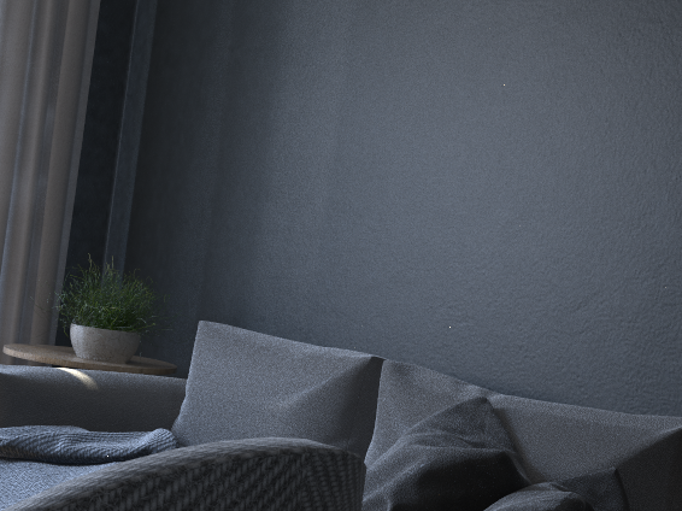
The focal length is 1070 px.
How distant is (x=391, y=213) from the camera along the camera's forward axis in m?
3.05

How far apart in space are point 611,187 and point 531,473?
0.76 meters

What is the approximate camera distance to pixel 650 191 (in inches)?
92.7

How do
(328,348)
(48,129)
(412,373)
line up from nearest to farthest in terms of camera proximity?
(412,373), (328,348), (48,129)

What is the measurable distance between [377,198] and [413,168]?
16cm

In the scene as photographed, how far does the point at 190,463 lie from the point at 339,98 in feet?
8.95

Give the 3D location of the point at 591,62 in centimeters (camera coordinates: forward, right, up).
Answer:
(254, 57, 44)

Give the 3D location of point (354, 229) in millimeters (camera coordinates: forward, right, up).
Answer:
(3169, 40, 75)

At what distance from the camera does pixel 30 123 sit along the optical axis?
4124mm

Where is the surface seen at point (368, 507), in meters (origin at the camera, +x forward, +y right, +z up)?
(1.85, 0.05, -0.44)

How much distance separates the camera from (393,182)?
306cm

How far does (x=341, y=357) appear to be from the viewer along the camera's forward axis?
2646 mm

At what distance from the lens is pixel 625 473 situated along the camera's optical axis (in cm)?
187

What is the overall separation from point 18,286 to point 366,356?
2001mm

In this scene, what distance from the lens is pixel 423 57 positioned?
3025mm

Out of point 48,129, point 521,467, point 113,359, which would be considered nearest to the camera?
point 521,467

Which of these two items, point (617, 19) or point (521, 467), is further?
point (617, 19)

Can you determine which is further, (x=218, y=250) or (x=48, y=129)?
(x=48, y=129)

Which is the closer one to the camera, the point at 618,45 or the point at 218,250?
the point at 618,45

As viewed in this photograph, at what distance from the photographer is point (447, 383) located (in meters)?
2.39

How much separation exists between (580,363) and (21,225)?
8.09ft

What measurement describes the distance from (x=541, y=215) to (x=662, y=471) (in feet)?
2.87

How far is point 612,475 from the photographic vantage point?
6.06 ft
